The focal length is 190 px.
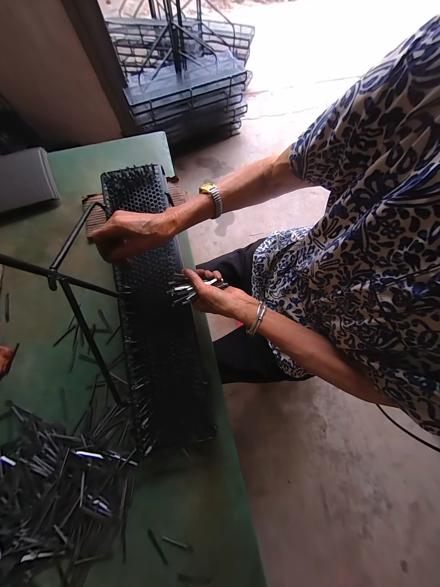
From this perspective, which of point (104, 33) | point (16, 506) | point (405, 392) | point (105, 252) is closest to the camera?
point (405, 392)

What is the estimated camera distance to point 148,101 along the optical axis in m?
0.920

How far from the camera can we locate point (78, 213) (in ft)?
1.679

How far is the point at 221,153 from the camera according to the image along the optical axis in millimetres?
1298

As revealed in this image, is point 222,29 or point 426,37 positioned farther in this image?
point 222,29

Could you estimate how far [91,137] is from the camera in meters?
1.142

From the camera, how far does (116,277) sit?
39.5cm

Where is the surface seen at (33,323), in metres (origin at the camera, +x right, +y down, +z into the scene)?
(-0.436, 0.071, 0.439)

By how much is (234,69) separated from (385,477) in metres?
2.291

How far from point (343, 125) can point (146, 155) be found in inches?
21.62

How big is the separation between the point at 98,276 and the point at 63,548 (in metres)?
0.520

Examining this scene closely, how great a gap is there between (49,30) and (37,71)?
0.168 meters

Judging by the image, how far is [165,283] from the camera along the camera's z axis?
1.341ft

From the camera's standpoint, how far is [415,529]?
84.5 cm

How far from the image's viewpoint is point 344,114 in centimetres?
19.9

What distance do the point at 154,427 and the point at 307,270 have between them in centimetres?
38.8

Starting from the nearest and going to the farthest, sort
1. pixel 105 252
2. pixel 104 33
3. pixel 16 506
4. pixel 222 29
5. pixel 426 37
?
pixel 426 37
pixel 105 252
pixel 16 506
pixel 104 33
pixel 222 29

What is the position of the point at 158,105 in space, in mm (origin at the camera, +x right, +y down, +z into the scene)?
(-311, -944, 946)

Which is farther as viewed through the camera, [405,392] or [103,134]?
[103,134]

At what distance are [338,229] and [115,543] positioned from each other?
0.675 metres

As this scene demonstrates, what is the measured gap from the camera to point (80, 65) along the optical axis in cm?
93.1

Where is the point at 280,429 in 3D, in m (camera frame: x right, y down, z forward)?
(0.299, 0.670, 0.929)

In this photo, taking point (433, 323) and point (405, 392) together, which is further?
point (405, 392)
